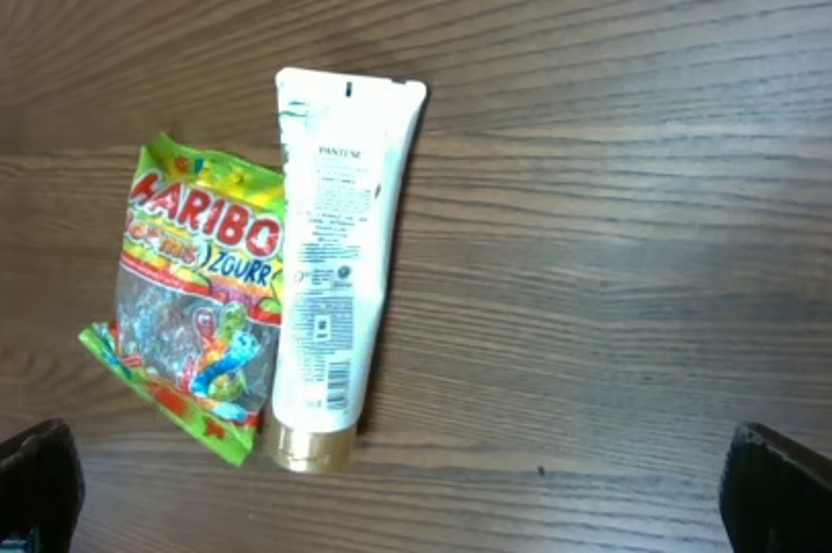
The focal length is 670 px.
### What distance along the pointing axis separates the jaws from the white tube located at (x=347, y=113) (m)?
Around 0.26 m to go.

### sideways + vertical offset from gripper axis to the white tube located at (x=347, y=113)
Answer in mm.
To line the gripper up with the white tube located at (x=347, y=113) in its own frame, it should move 28 mm left and 25 mm down.

